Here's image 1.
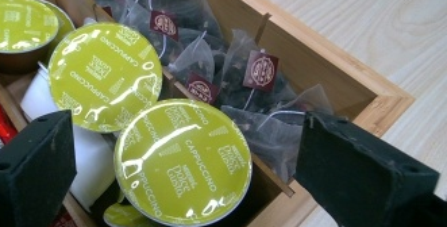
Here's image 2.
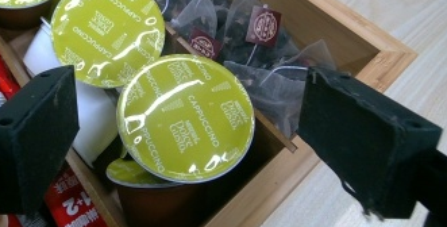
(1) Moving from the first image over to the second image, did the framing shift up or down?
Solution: down
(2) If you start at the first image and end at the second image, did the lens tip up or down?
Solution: down
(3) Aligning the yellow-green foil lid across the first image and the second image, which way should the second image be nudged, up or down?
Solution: down
